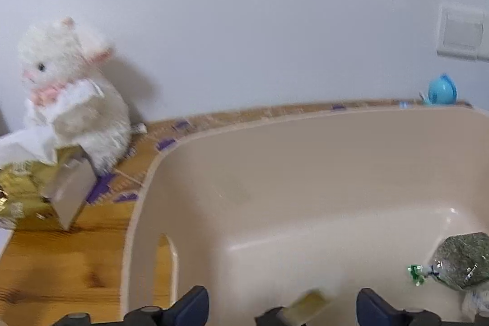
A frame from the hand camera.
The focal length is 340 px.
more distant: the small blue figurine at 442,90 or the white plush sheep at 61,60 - The small blue figurine
